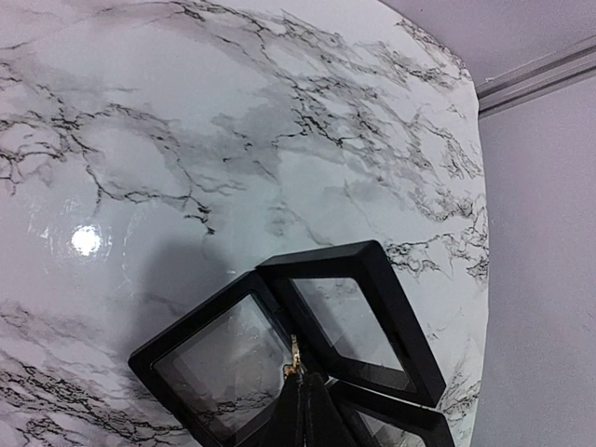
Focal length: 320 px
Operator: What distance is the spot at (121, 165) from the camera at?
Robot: 12.2 centimeters.
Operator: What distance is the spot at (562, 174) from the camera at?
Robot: 25.5 centimeters.
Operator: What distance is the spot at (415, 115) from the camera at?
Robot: 22.6 centimeters.
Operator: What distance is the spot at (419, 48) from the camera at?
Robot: 24.9 centimeters.
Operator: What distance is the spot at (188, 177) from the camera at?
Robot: 13.7 centimeters.
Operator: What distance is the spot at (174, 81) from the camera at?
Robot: 13.8 centimeters.
